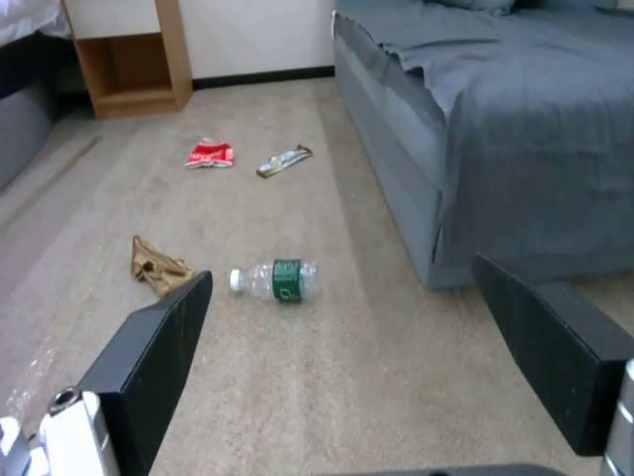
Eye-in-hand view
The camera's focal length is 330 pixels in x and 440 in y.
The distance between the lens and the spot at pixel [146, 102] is 1567 mm.
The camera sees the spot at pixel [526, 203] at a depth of 490 mm.
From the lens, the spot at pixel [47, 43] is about 1361 mm away.
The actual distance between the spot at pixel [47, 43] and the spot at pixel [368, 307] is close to 1594 mm.
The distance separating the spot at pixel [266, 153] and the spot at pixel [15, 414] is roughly 847 mm.
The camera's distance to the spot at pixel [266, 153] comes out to 1180 mm.
